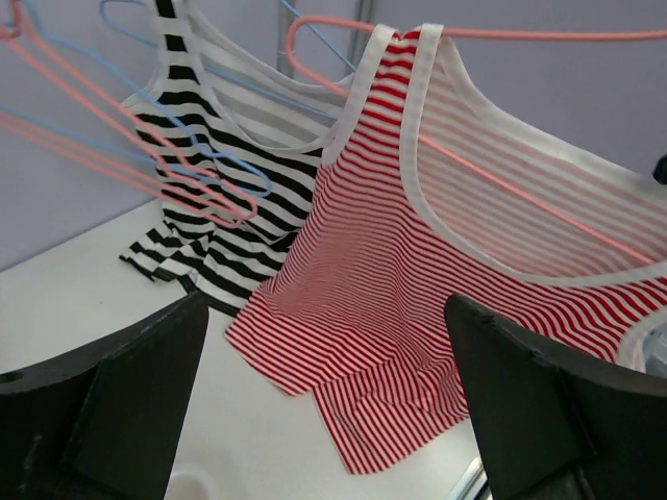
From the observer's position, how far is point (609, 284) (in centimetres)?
30.6

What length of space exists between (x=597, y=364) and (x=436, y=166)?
9.13 inches

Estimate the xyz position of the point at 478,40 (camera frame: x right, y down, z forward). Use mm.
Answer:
(254, -377, 710)

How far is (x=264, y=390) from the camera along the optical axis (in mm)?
592

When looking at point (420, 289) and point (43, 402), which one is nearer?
point (43, 402)

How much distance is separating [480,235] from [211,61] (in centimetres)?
39.0

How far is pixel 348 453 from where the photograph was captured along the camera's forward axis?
0.551 metres

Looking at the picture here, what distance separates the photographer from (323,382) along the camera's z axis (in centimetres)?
59.0

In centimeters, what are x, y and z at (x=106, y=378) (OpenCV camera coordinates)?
(-4.7, 2.6, 8.4)

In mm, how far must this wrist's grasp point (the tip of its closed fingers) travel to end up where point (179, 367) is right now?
55

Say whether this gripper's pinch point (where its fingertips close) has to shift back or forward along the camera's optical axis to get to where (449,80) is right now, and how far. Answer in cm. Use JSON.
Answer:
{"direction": "forward", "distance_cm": 10.8}

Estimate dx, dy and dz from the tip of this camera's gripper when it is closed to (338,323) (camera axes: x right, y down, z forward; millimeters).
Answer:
(6, 80, 428)

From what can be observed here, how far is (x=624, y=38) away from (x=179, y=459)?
0.832 m

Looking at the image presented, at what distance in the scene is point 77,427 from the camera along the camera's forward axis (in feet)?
0.244

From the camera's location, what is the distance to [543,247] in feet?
1.016

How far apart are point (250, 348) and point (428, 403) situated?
0.269m

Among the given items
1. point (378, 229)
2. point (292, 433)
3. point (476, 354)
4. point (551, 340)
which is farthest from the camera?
point (292, 433)

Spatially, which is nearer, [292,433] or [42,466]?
[42,466]

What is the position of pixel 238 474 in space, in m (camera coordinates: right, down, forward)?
(-0.126, 0.287, 0.523)

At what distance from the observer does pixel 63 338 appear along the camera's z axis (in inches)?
23.57

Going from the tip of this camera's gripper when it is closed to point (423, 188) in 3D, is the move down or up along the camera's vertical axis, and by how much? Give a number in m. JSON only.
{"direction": "up", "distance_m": 0.071}

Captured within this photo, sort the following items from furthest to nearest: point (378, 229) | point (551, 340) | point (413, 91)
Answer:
point (378, 229) → point (413, 91) → point (551, 340)

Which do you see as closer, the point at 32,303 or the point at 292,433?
the point at 292,433

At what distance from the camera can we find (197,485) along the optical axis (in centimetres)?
43.3

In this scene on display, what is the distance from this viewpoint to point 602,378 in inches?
2.95

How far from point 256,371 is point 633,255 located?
49.2 centimetres

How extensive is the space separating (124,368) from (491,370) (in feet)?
0.307
